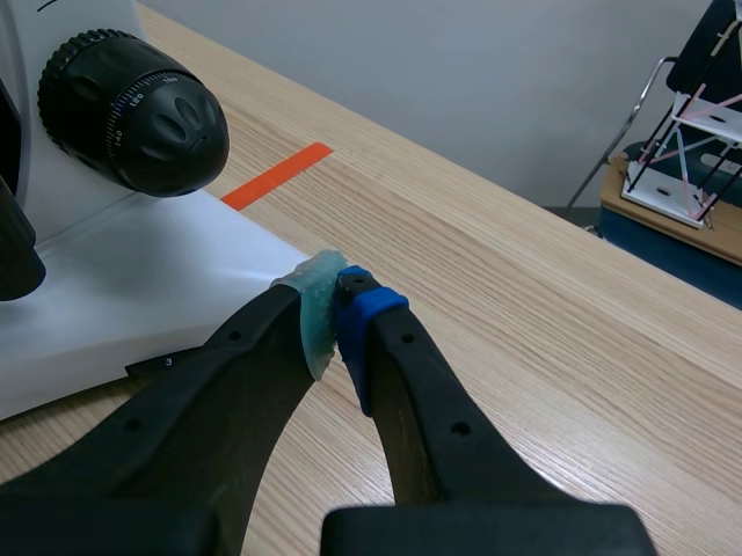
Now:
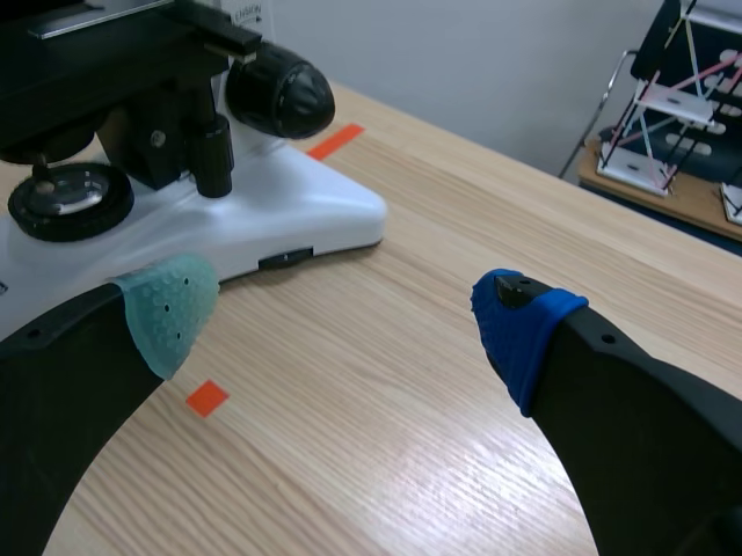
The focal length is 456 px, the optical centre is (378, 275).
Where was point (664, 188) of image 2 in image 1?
[700, 219]
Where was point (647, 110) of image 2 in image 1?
[684, 127]
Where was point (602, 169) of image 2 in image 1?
[627, 193]
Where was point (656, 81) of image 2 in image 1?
[700, 96]
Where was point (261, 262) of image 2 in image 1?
[130, 367]
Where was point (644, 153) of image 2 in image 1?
[677, 176]
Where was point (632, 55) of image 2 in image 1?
[670, 62]
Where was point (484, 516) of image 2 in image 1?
out of view
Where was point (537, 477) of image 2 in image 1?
out of view
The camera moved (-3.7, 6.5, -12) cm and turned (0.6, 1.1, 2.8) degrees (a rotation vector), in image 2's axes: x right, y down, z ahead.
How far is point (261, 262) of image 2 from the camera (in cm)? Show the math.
Same point in image 1: (130, 367)
Lens distortion: small
Without the rotation = (130, 367) rotated by (-0.6, -1.1, -2.8) degrees = (123, 385)
Disparity in x = 123 - 261 = -138 px
Pixels from centre = 123 - 378 = -255 px
Depth = (focal length × move right - pixels from centre × move ahead) / disparity = (456 × (-3.7) - (-255) × (-12)) / (-138) = (-1687.2 - 3060) / (-138) = -4747.2 / (-138) = 34.4 cm
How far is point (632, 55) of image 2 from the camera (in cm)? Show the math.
Same point in image 1: (670, 62)
Lens distortion: small
Without the rotation = (670, 62) rotated by (-0.6, -1.1, -2.8) degrees = (646, 57)
Disparity in x = 646 - 632 = 14 px
Pixels from centre = 646 - 378 = 268 px
Depth = (focal length × move right - pixels from centre × move ahead) / disparity = (456 × (-3.7) - 268 × (-12)) / 14 = (-1687.2 - (-3216)) / 14 = 1528.8 / 14 = 109.2 cm
